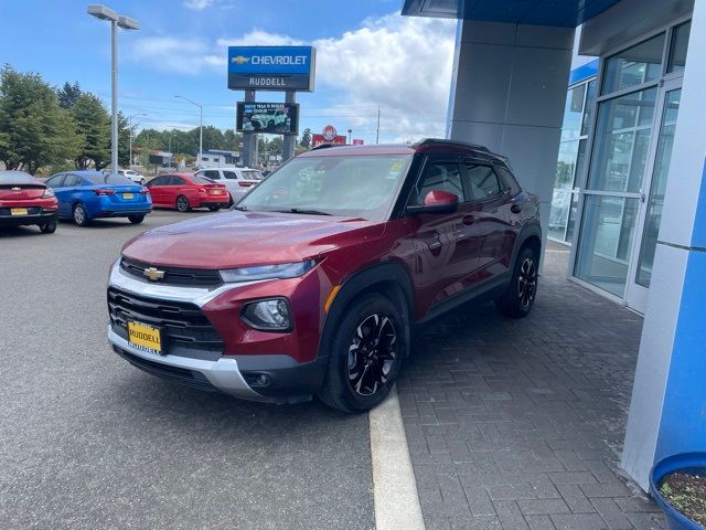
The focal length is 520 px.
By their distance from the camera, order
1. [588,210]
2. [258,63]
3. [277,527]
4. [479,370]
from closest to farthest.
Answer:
[277,527], [479,370], [588,210], [258,63]

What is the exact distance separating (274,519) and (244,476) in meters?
0.42

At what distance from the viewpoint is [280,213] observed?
160 inches

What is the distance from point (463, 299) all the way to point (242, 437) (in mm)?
2299

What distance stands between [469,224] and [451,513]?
264 centimetres

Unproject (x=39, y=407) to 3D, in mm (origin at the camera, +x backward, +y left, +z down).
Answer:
(-3598, 2160, 983)

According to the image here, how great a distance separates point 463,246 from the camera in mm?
4516

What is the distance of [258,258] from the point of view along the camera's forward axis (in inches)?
118

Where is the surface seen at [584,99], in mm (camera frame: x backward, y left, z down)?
(-13391, -5921, -4225)

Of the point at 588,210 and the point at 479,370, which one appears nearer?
the point at 479,370

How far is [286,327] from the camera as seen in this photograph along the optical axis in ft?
9.69

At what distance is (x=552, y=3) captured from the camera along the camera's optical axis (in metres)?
7.08

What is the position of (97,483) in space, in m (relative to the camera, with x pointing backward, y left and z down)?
(-2.78, 1.36, 1.16)

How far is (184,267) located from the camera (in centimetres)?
306

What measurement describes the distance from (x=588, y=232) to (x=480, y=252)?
4.31 meters

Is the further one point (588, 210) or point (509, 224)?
point (588, 210)

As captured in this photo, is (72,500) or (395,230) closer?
(72,500)

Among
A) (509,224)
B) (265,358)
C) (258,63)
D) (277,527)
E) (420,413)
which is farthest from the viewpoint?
(258,63)

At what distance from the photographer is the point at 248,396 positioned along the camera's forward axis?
307 cm

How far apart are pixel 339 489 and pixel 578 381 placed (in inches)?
96.7

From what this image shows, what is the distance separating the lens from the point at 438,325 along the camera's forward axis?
14.3ft

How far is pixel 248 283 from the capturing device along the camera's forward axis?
296cm

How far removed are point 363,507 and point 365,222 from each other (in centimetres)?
180
